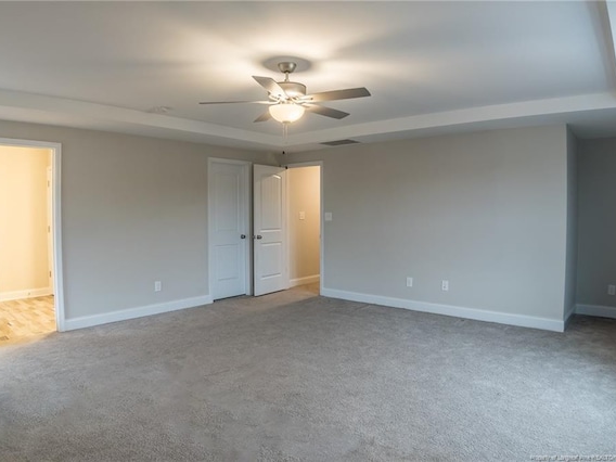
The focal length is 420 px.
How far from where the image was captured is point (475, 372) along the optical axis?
3506 mm

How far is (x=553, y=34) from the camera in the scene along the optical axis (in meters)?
2.57

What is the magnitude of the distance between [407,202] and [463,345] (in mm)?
2129

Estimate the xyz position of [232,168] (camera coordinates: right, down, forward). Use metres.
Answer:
(-1.14, -0.94, 6.38)

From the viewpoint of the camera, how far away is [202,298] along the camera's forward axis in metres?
5.90

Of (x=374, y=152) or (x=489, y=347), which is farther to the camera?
(x=374, y=152)

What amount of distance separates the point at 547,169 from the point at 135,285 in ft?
16.3

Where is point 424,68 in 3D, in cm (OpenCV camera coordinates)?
(88, -123, 322)

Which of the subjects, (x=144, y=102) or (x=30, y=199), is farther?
(x=30, y=199)

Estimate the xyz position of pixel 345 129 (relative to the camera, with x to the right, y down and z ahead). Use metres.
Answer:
(0.48, -1.30, 5.44)

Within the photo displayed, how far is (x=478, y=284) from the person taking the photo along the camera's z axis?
515cm

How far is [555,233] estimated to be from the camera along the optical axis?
4.65 metres

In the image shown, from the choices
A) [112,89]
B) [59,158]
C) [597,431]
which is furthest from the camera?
[59,158]

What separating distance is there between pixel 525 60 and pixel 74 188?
4477mm

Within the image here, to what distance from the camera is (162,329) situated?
4.70 m

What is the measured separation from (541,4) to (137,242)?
15.3 ft

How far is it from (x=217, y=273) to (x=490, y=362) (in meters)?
3.87

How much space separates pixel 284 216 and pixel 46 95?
12.7 feet

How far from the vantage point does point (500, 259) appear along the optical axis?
197 inches

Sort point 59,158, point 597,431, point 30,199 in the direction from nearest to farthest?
1. point 597,431
2. point 59,158
3. point 30,199

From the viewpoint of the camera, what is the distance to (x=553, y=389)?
3.18 m

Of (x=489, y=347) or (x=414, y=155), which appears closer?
(x=489, y=347)

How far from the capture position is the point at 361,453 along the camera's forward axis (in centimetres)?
234
